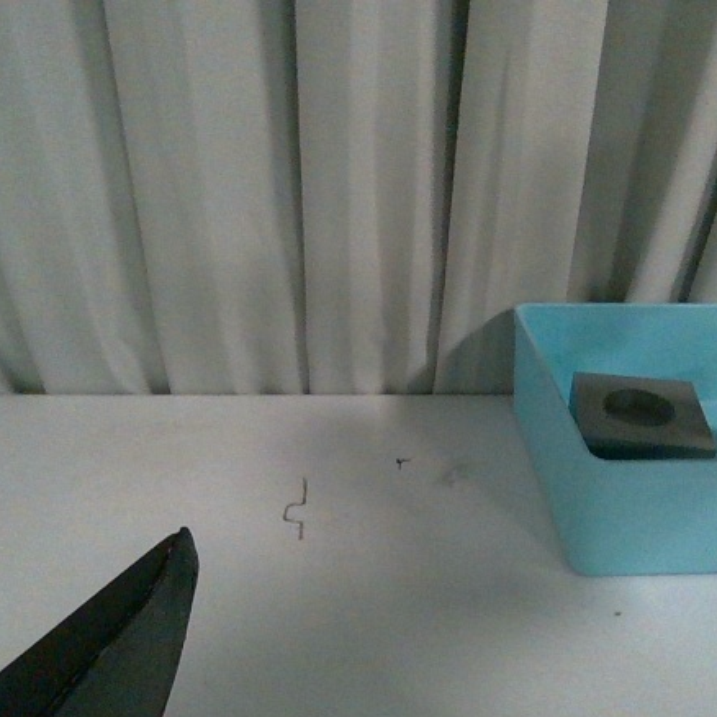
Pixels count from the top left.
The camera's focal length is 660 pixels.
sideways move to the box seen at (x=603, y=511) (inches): 4.8 right
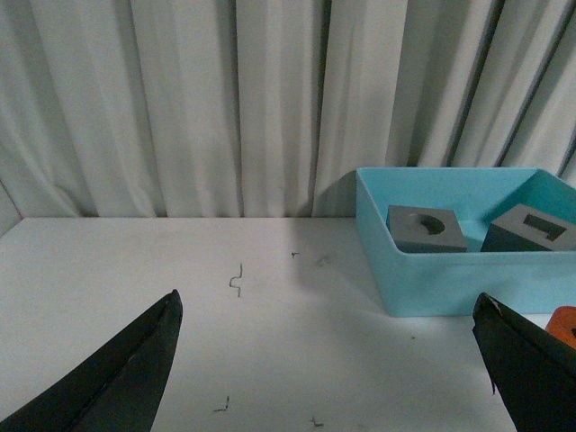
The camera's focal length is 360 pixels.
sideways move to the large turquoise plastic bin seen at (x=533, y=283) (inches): 10.8 right
